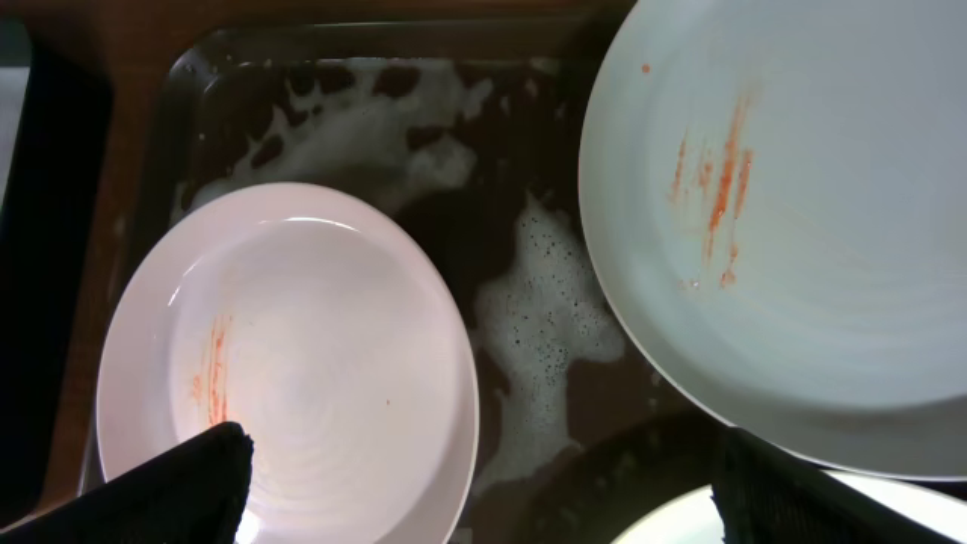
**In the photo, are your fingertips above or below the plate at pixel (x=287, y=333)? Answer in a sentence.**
In the photo, the fingertips are below the plate at pixel (x=287, y=333).

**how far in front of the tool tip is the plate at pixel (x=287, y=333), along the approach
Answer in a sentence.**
In the gripper's forward direction, the gap from the tips to the plate at pixel (x=287, y=333) measures 12.2 cm.

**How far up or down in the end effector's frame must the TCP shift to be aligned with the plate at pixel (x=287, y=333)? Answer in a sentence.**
The gripper's vertical error to the plate at pixel (x=287, y=333), expressed in its own frame, is 5.0 cm down.

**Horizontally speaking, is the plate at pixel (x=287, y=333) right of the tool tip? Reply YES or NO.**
NO

